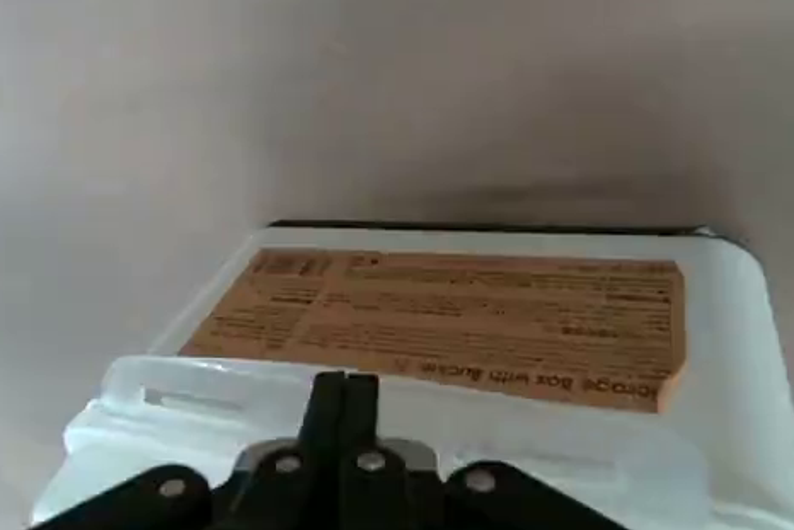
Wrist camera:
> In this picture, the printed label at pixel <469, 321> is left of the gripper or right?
The answer is right.
